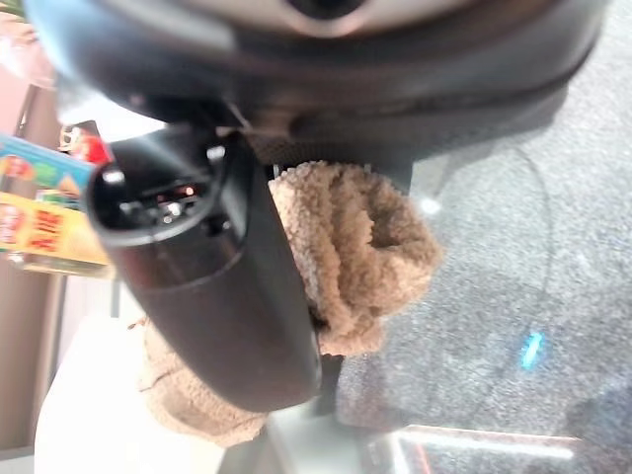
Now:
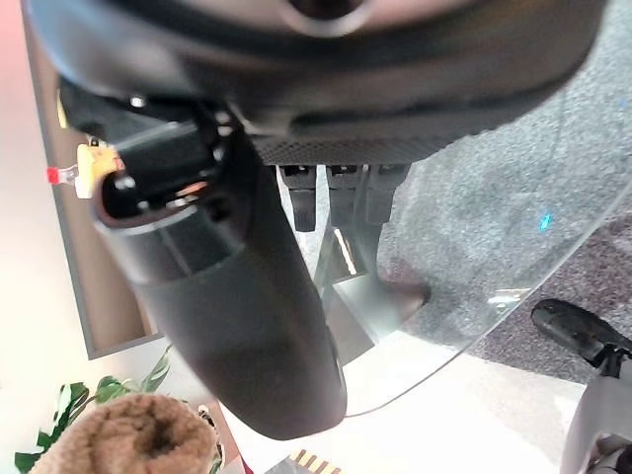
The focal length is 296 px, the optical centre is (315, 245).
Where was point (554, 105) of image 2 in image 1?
[540, 233]
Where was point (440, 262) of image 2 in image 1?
[418, 402]
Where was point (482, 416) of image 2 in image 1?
out of view
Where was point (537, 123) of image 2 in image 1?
[523, 251]
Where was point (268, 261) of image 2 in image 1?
on the gripper
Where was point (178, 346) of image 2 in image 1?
on the gripper
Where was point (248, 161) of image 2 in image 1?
on the gripper
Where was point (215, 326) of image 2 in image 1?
on the gripper
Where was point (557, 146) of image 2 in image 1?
[548, 278]
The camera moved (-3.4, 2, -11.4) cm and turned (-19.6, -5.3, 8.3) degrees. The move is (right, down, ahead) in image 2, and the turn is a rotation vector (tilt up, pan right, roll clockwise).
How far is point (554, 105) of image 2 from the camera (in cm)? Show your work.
In image 1: (540, 233)
Lens distortion: small
Without the rotation = (540, 233) rotated by (19.6, 5.3, -8.3) degrees = (601, 78)
Shift in x = 601 - 554 = 47 px
Pixels from centre = 601 - 315 = 286 px
Depth = (focal length · move right - pixels from centre · move ahead) / shift = (296 · (-3.4) - 286 · (-11.4)) / 47 = (-1006.4 - (-3260.4)) / 47 = 2254 / 47 = 48.0 cm
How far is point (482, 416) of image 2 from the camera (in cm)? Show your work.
In image 1: out of view, so can't triangulate
Depth ≈ 68.3 cm
